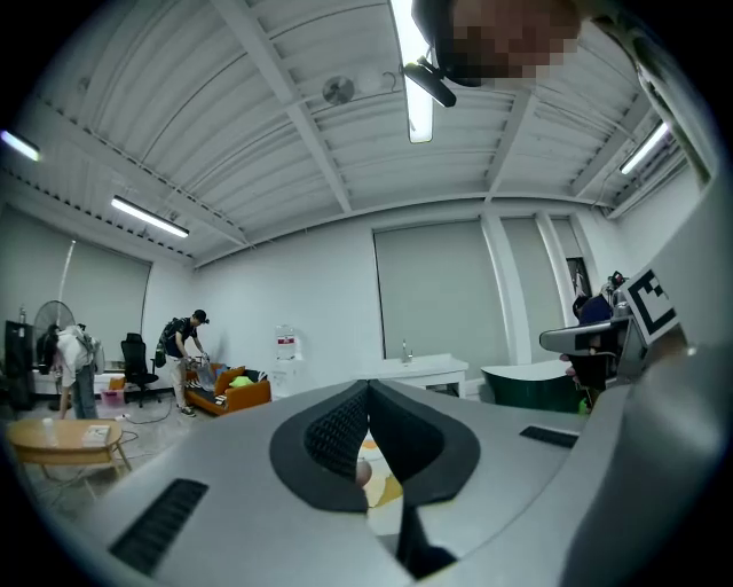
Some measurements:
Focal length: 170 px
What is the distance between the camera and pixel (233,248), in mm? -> 2488
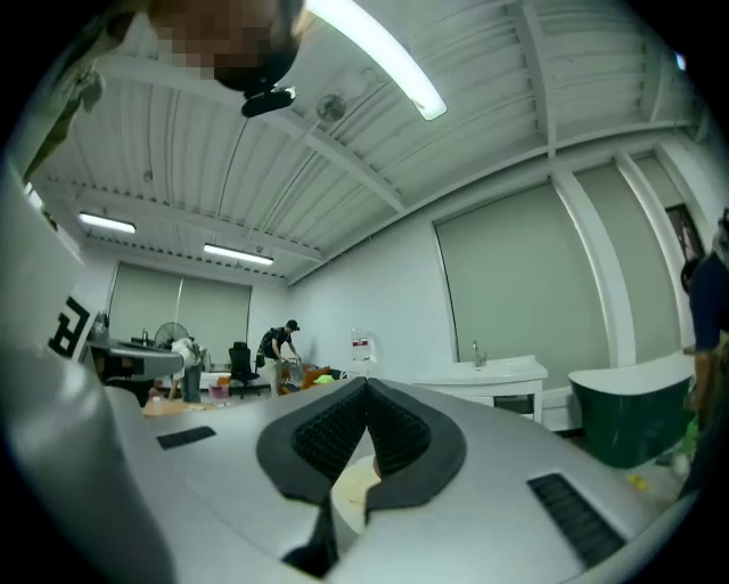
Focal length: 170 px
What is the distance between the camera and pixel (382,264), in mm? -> 2385
